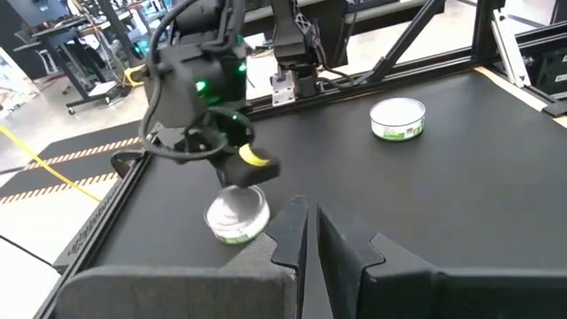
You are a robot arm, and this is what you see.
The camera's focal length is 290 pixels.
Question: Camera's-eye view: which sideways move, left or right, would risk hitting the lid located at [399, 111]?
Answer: right

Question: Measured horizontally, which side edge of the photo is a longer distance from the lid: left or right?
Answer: left

